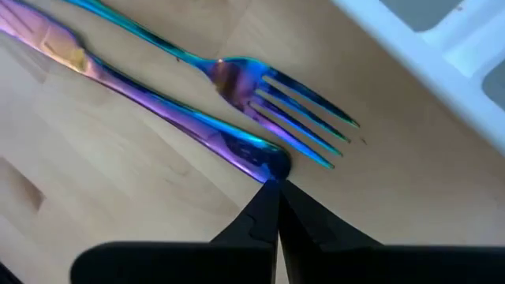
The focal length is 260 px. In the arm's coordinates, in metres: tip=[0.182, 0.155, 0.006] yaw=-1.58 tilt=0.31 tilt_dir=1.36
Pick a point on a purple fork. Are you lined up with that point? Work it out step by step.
Purple fork: at (235, 73)
Spot straight below the gripper: (283, 176)
Offset right in the image ~ -0.024 m
Offset up in the image ~ 0.046 m
Image right, in the arm's axes = (cos(yaw), sin(yaw)) = (cos(-1.58), sin(-1.58)) = (-0.009, -1.000)
Image up, in the arm's axes = (-sin(yaw), cos(yaw)) = (1.000, -0.009)
Move = offset right * image right + offset up * image up = -0.024 * (-0.009, -1.000) + 0.046 * (1.000, -0.009) = (0.046, 0.024) m
Target = tip + move = (0.182, 0.155) + (0.046, 0.024) = (0.228, 0.179) m
Length of the move = sqrt(0.046**2 + 0.024**2) = 0.052 m
Lined up (within 0.02 m)? 0.052 >= 0.02, so no
